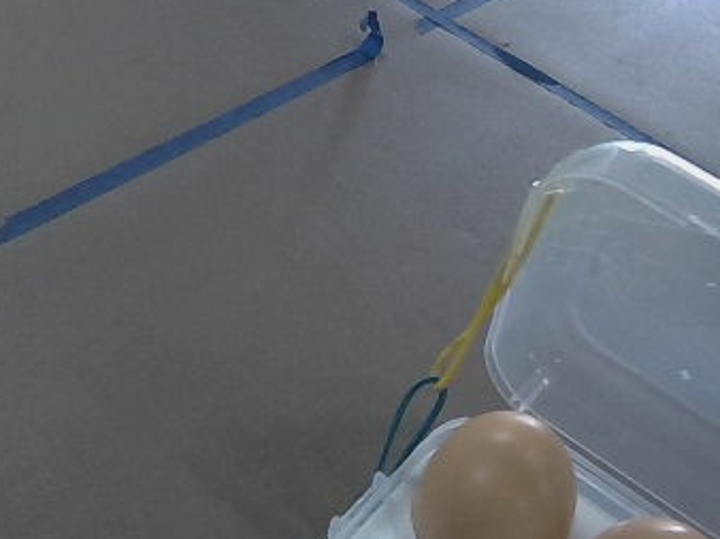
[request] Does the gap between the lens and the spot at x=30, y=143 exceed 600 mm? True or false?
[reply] false
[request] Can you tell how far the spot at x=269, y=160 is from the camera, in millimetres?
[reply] around 429 mm
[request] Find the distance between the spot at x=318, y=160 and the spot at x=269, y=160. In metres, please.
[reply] around 0.021 m
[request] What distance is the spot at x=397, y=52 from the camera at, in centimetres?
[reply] around 50.6 cm
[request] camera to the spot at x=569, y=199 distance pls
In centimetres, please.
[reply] around 24.8 cm
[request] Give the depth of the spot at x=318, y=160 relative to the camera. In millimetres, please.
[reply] around 434 mm
